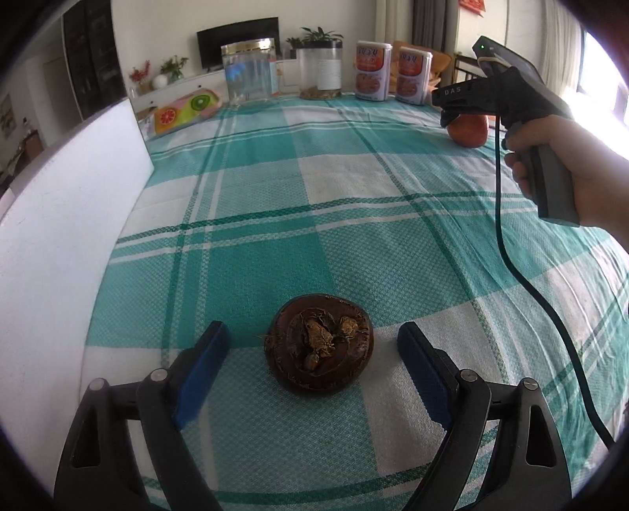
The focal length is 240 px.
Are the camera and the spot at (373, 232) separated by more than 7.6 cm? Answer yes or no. Yes.
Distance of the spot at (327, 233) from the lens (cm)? It's roughly 15.5 cm from the lens.
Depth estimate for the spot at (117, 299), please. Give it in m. The depth is 0.126 m.
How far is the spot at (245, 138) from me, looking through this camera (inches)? 10.2 in or so.
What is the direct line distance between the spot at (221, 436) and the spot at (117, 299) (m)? Roughly 0.114 m in a straight line.
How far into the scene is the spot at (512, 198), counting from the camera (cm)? It's 18.9 cm away.
